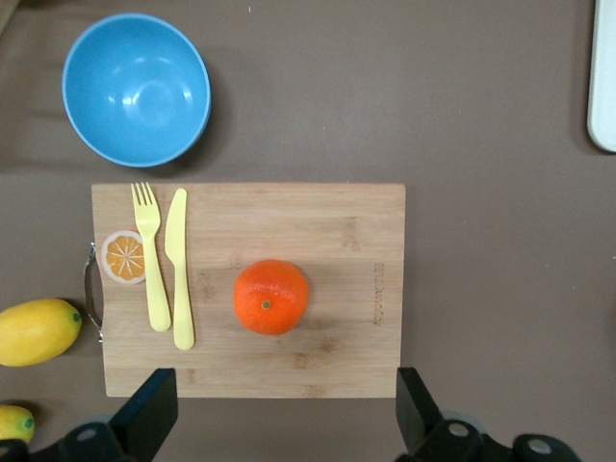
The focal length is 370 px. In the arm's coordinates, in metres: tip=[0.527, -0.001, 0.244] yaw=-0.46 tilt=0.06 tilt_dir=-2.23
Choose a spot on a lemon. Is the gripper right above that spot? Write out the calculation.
Lemon: at (37, 332)
Going straight down, the gripper lands at: (304, 261)
Offset right in the image ≈ -0.264 m
Offset up in the image ≈ -0.058 m
Image right, in the arm's axes = (cos(yaw), sin(yaw)) = (cos(-0.46), sin(-0.46)) = (0.896, -0.444)
Image up, in the arm's axes = (-sin(yaw), cos(yaw)) = (0.444, 0.896)
Move = offset right * image right + offset up * image up = -0.264 * (0.896, -0.444) + (-0.058) * (0.444, 0.896) = (-0.262, 0.065) m
New position = tip + move = (0.527, -0.001) + (-0.262, 0.065) = (0.265, 0.064) m
Length of the move = sqrt((-0.262)^2 + 0.065^2) = 0.270 m
Lined up (within 0.02 m)? 0.270 >= 0.02, so no
